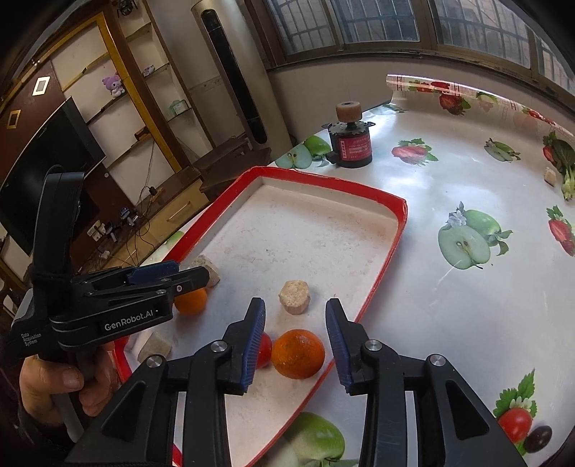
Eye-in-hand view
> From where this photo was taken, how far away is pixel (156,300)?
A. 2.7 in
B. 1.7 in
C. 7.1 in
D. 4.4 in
D. 4.4 in
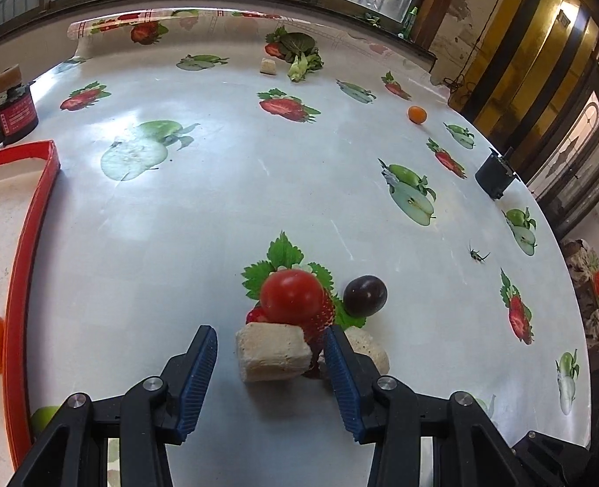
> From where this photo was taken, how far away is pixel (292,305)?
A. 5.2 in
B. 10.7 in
A. 5.2 in
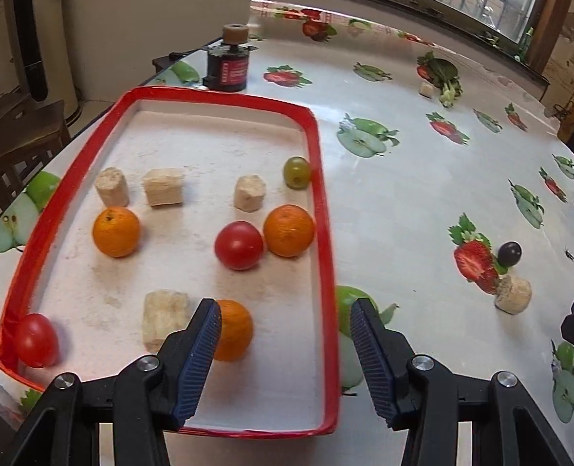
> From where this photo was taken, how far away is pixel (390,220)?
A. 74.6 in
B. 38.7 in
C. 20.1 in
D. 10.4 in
D. 10.4 in
